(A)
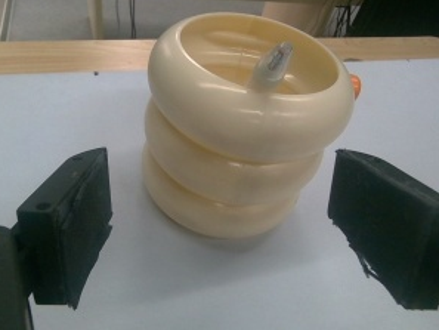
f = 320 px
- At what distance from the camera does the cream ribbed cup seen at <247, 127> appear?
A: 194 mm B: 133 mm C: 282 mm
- B
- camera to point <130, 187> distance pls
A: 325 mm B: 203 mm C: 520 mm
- B
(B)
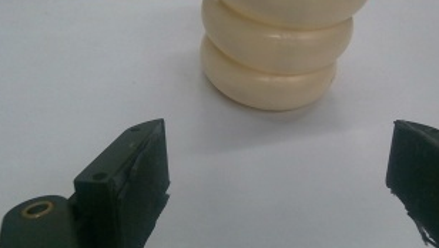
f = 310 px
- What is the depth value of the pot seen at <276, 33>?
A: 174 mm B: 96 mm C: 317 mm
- A
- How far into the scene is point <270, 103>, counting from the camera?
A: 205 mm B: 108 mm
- A
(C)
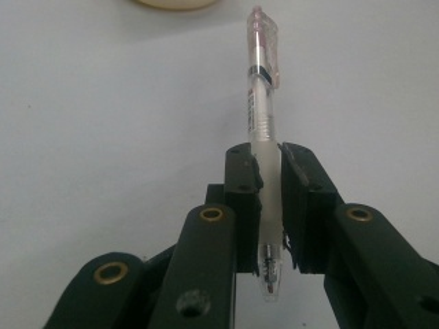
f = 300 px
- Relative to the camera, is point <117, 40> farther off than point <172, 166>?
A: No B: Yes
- B
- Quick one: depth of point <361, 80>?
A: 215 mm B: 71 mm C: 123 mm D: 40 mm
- A
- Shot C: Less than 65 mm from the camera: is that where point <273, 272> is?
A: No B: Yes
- A
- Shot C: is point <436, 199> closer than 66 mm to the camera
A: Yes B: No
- B
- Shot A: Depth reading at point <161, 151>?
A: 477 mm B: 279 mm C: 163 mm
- C
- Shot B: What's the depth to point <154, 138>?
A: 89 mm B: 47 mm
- A
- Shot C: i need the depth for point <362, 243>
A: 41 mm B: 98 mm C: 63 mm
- C
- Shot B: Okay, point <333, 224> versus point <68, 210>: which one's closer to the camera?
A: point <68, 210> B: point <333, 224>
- A
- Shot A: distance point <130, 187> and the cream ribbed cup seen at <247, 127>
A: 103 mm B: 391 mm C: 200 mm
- A
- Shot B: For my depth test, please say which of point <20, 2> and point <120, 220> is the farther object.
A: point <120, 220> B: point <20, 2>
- B
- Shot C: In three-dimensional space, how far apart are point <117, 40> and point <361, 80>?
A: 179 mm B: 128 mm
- A
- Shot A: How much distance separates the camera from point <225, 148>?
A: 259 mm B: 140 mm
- B
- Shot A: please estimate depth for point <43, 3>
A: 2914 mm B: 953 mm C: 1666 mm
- C
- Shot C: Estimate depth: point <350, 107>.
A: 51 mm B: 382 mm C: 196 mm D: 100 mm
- C
